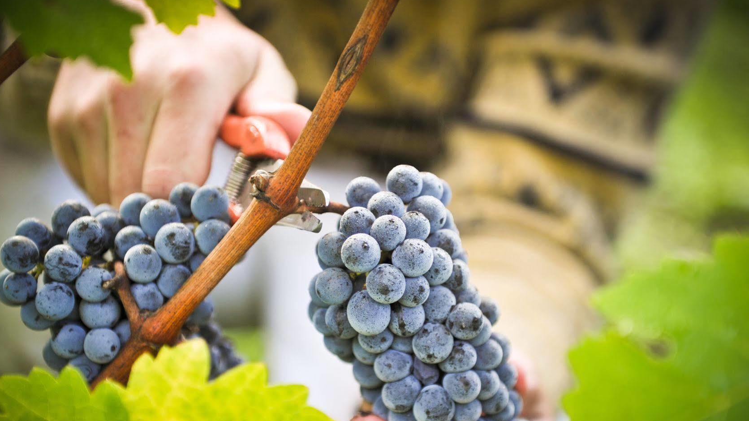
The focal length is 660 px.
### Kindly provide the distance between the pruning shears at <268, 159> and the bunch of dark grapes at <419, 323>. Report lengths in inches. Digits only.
3.5

